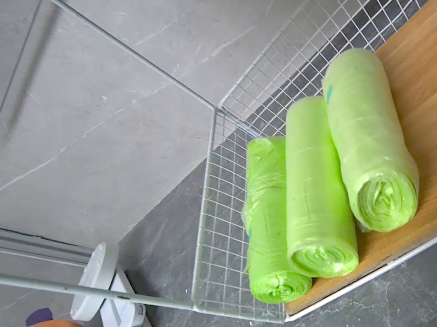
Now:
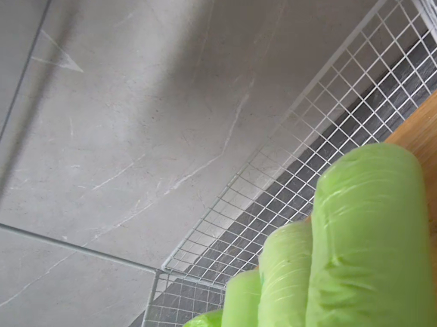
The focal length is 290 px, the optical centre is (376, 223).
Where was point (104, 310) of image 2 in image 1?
[132, 188]
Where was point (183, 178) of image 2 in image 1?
[224, 42]
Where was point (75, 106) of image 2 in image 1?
out of view
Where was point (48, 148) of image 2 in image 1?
out of view
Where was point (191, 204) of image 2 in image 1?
[228, 75]
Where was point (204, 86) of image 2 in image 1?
out of view
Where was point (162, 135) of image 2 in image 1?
out of view
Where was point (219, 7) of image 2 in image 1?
out of view
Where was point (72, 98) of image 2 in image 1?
out of view
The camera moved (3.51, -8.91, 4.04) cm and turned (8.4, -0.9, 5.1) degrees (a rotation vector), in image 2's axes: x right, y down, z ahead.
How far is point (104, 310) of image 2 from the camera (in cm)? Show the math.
In image 1: (132, 188)
Lens distortion: small, but non-square pixels can throw off triangulation
Estimated depth ~ 53.9 cm
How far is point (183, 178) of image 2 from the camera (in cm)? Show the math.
In image 1: (224, 42)
Lens distortion: small, but non-square pixels can throw off triangulation
Estimated depth ~ 35.7 cm
